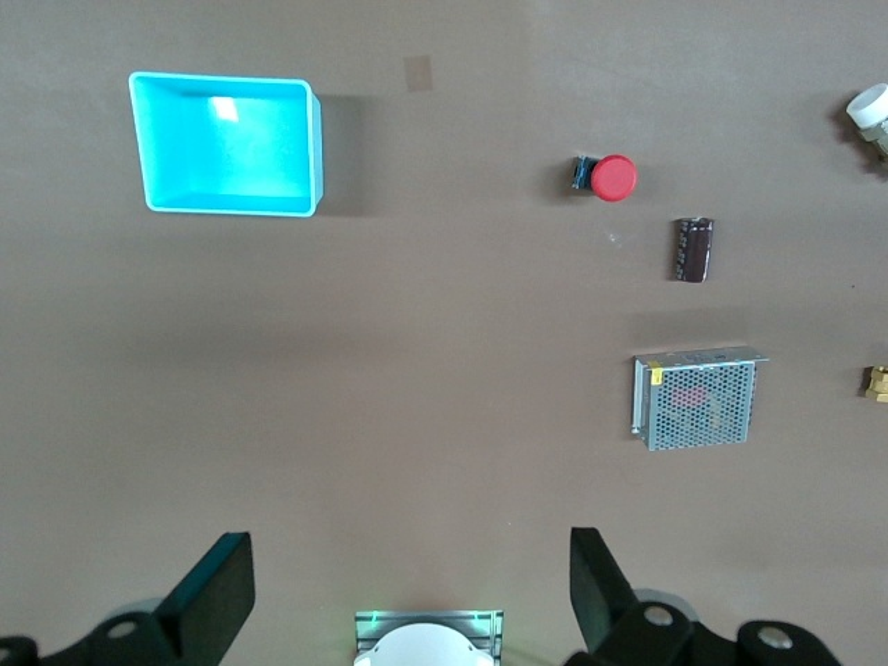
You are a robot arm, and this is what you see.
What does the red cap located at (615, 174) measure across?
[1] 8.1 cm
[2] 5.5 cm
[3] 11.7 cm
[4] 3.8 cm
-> 4
